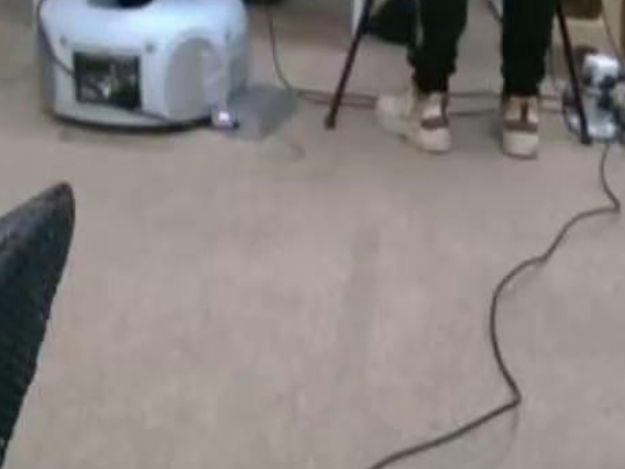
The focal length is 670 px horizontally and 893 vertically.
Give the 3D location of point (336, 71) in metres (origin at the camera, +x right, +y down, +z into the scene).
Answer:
(0.085, -0.424, 2.307)

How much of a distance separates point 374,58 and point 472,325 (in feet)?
4.74

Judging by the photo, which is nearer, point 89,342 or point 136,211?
point 89,342

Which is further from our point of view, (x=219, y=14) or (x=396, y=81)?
(x=396, y=81)

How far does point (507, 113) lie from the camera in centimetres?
181.0

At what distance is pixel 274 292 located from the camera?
1193 millimetres

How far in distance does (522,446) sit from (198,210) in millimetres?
785

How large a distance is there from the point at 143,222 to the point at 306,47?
1.32 m

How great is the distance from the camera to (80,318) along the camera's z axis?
1097 millimetres

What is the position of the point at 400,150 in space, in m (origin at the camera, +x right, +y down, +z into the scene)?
(0.233, -0.168, 1.756)

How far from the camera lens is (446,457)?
2.942ft

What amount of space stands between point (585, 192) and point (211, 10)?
3.379ft

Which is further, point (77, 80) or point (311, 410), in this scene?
point (77, 80)

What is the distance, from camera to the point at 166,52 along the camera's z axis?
1711 millimetres

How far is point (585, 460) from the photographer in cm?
90.6

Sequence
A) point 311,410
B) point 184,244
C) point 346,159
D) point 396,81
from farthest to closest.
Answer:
1. point 396,81
2. point 346,159
3. point 184,244
4. point 311,410

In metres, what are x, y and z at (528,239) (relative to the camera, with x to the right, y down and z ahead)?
(0.454, 0.007, 1.406)

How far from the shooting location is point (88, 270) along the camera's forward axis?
48.12 inches

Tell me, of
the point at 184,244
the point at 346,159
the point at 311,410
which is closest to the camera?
the point at 311,410

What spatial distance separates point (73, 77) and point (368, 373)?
111.7 cm

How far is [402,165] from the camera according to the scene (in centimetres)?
168.9

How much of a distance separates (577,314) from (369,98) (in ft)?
3.44

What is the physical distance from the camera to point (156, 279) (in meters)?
1.21
